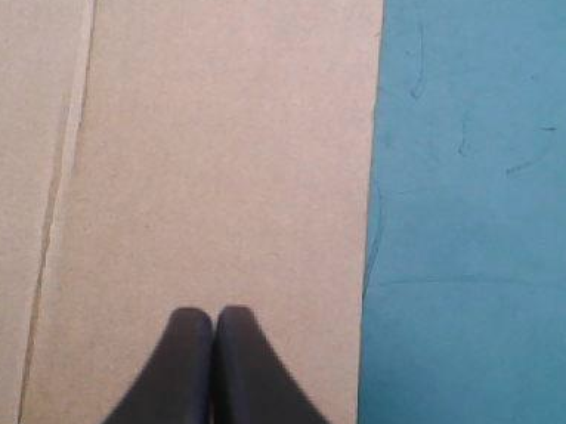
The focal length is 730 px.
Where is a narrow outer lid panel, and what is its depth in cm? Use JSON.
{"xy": [232, 114], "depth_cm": 23.7}
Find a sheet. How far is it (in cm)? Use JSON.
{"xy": [528, 144], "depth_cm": 22.9}
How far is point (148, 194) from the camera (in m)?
0.233
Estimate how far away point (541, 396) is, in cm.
21.4
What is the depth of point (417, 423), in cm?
21.5
